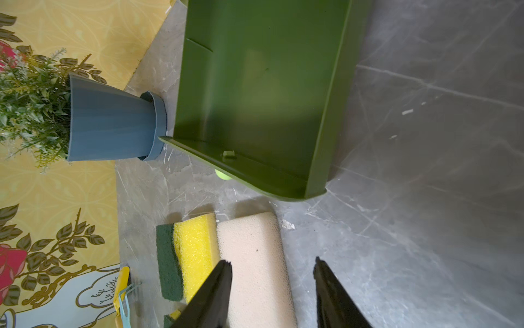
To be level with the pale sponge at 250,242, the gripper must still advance 73 mm.
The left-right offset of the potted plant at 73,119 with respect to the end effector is 279 mm to the left.
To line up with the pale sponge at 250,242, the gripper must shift left.
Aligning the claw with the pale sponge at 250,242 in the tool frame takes 19 mm to the left and 62 mm down.
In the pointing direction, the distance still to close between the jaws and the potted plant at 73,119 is 196 mm.
